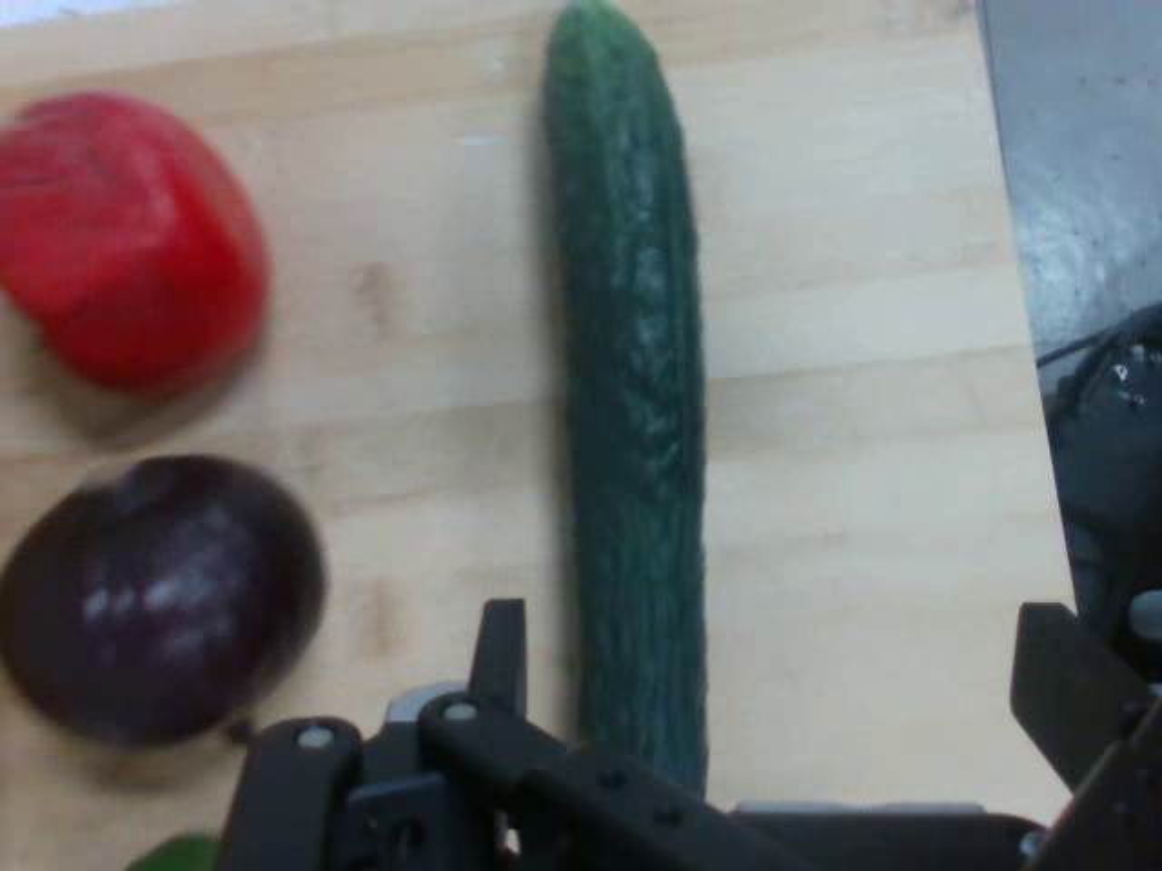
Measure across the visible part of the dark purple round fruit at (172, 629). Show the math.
Real span ≈ 6.5 cm
Edge pixels: (106, 483), (217, 726)
Apparent span = √((217 − 106)² + (726 − 483)²) = 267 px
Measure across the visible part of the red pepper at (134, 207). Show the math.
Real span ≈ 7.7 cm
Edge pixels: (134, 98), (134, 392)
Apparent span = 392 − 98 = 294 px
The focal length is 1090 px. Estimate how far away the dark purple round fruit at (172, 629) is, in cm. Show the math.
Distance = focal length × real span ÷ apparent span = 1090 × 6.5 ÷ 267 = 26.5 cm
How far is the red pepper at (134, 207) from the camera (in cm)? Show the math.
Distance = focal length × real span ÷ apparent span = 1090 × 7.7 ÷ 294 = 28.5 cm
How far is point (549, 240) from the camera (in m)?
0.33
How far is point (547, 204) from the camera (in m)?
0.33
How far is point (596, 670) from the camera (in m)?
0.29
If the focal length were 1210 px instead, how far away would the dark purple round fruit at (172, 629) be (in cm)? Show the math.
Distance = focal length × real span ÷ apparent span = 1210 × 6.5 ÷ 267 = 29.5 cm
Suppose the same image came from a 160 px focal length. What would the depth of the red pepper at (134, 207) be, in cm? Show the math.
Distance = focal length × real span ÷ apparent span = 160 × 7.7 ÷ 294 = 4.2 cm
